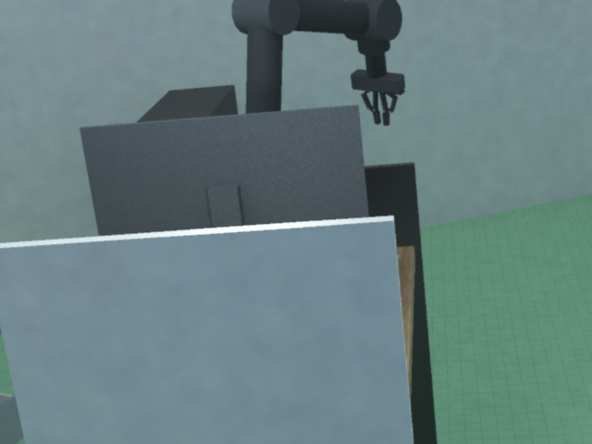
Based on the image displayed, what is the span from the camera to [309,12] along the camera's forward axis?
7.329 ft

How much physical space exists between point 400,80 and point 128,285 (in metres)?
1.08

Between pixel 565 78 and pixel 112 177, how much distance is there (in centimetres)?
337.8

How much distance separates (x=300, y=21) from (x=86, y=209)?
8.277 feet

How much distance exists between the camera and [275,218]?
80.05 inches

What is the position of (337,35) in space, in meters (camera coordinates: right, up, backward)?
(0.174, 0.786, -4.648)

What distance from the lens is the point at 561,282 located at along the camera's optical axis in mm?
4224

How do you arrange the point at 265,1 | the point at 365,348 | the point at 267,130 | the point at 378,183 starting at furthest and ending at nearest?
the point at 378,183 → the point at 265,1 → the point at 267,130 → the point at 365,348

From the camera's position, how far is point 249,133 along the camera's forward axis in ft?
6.52

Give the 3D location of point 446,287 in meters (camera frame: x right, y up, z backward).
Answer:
(0.588, -0.255, -4.308)

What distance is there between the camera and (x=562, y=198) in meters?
5.16

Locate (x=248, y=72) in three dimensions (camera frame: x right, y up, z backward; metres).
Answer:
(-0.095, 0.299, -2.203)

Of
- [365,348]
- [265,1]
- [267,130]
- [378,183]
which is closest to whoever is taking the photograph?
[365,348]

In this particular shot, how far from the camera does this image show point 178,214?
2056mm

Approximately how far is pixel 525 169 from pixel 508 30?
0.65 metres

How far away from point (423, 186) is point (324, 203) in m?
2.99

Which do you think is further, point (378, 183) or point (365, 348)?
point (378, 183)

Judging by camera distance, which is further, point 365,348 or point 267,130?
point 267,130

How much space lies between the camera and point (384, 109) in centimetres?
250.1

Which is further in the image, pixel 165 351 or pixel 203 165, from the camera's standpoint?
pixel 203 165

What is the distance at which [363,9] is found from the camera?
2.35 meters

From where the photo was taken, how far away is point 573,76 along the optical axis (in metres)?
5.00

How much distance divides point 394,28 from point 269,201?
0.59 metres
